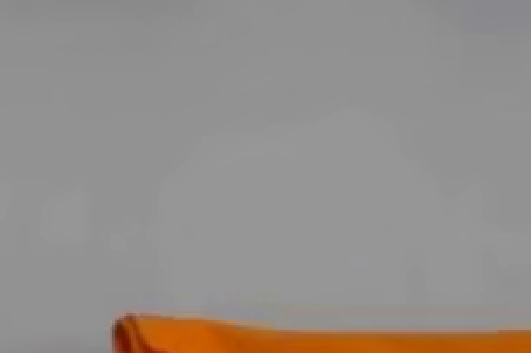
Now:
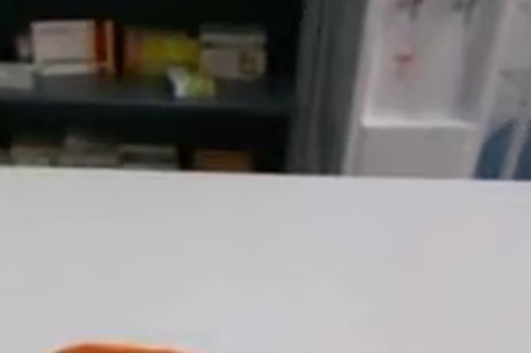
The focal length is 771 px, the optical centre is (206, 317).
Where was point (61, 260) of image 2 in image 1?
out of view
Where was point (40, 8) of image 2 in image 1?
out of view
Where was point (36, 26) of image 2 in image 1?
out of view
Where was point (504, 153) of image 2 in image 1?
hidden
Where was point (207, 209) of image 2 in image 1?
out of view
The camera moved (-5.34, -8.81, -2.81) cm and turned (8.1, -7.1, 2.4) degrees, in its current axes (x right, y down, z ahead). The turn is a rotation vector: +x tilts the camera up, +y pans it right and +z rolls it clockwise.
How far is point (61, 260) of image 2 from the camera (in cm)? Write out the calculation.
Same point in image 1: out of view, so can't triangulate
Depth by eye ~ 52.7 cm
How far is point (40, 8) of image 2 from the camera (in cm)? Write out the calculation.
Same point in image 1: out of view, so can't triangulate
Depth by eye ~ 174.9 cm
